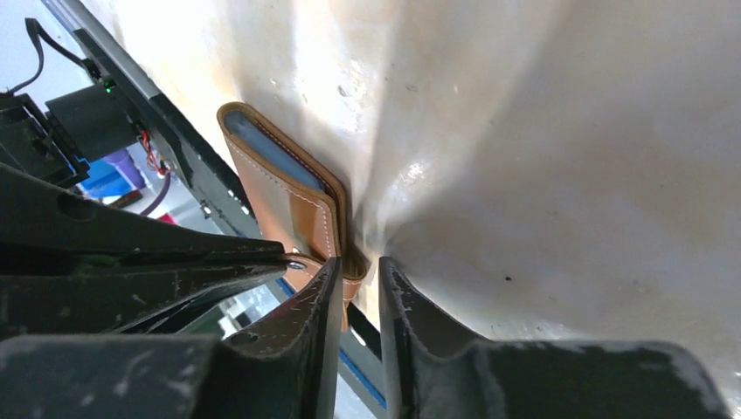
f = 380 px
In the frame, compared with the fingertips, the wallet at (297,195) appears higher.
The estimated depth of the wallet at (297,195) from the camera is 0.139 m.
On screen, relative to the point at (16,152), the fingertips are lower.
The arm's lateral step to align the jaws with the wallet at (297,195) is 0.023 m left.
